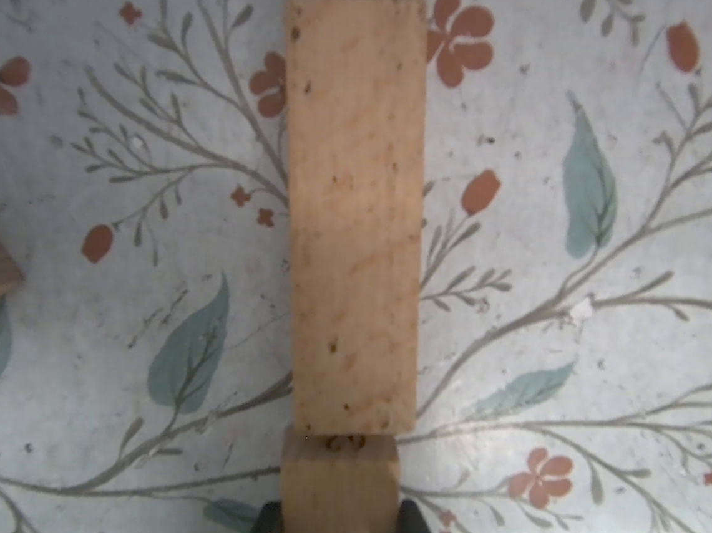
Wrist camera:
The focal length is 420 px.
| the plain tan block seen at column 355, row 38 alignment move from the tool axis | 0.3 cm right; 9.1 cm up |
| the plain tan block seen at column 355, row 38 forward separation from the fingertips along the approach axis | 1.8 cm |
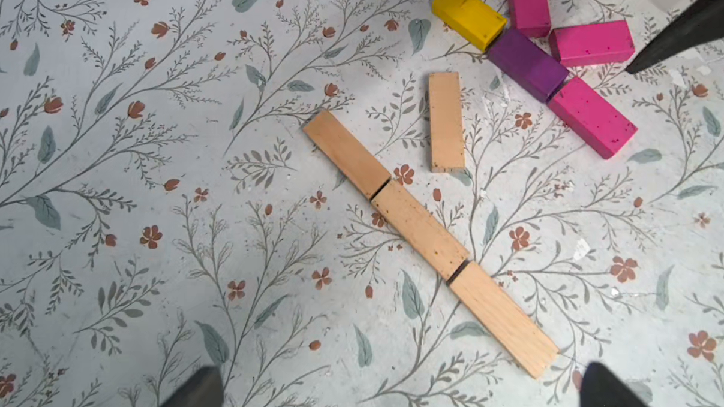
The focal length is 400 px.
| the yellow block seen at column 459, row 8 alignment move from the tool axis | 5.3 cm right; 3.8 cm up |
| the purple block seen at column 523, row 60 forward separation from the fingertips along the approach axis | 25.6 cm |
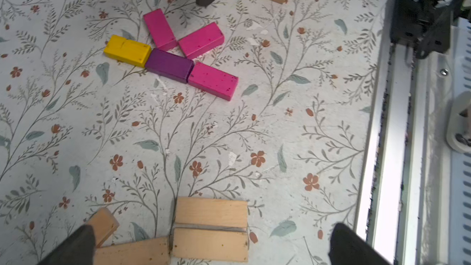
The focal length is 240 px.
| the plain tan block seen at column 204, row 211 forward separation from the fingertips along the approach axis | 11.1 cm |
